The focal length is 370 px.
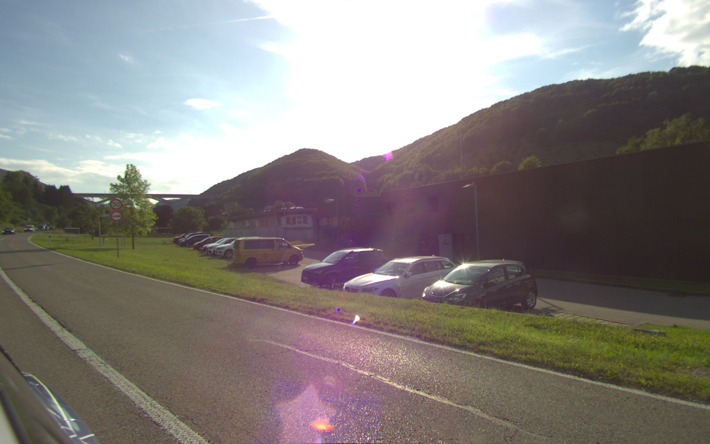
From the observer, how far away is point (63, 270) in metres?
13.7

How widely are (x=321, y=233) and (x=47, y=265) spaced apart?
25.0 meters

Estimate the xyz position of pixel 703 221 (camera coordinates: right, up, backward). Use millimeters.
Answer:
(14335, -30, -14937)

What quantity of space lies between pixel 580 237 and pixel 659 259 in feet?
11.2

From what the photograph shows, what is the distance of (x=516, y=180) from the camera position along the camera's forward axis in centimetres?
2195

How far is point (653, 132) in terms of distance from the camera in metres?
49.7

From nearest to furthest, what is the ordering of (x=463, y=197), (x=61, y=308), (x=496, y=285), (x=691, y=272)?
(x=61, y=308) → (x=496, y=285) → (x=691, y=272) → (x=463, y=197)

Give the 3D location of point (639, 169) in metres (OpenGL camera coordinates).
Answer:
(13.11, 2.24, -16.66)

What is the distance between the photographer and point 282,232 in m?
61.6

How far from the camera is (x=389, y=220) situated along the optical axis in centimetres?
3240

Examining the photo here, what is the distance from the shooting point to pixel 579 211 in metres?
19.0

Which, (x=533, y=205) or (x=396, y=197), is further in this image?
(x=396, y=197)

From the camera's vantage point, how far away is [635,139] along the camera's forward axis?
5812cm

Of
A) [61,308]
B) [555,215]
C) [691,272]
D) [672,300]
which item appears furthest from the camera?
[555,215]

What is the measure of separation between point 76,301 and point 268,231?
6023 centimetres

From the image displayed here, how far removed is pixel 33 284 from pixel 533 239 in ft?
72.8

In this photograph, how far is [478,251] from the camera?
21.4 meters

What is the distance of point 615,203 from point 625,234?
1.50 metres

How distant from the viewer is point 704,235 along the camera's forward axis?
14.9m

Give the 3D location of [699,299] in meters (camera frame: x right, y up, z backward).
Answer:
(11.60, -2.52, -12.24)

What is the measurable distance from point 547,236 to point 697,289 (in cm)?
753

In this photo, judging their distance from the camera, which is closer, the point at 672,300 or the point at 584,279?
the point at 672,300
